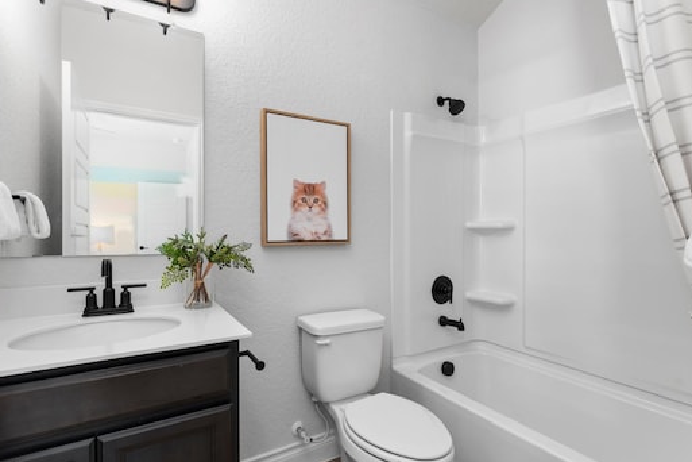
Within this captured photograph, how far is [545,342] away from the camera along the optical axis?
205 cm

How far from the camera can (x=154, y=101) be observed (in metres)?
1.49

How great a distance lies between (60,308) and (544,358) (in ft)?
7.43

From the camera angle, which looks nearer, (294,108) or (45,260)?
(45,260)

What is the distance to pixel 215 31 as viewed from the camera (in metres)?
1.60

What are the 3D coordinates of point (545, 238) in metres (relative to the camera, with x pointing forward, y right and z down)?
(2.06, 1.07, 0.04)

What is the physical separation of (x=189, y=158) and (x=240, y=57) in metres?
0.52

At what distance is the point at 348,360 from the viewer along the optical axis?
1720 mm

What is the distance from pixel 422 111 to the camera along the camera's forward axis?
7.24 feet

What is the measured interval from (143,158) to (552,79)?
206 centimetres

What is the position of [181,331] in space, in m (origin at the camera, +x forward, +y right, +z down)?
(1.16, -0.52, 0.32)

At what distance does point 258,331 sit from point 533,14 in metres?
2.24

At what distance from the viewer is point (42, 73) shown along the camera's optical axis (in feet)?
4.28

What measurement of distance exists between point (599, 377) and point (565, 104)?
1.36 meters

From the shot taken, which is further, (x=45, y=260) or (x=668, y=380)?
(x=668, y=380)

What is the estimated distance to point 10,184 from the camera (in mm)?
1238

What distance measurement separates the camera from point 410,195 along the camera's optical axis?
2.13m

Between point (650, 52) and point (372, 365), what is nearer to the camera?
point (650, 52)

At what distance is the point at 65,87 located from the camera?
1.34 m

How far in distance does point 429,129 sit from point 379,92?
37 centimetres

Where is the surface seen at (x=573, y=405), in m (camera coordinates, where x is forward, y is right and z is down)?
(1.88, 1.12, 0.86)

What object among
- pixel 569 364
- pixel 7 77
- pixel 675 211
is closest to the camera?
pixel 675 211

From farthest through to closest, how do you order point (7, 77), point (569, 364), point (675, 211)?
point (569, 364), point (7, 77), point (675, 211)
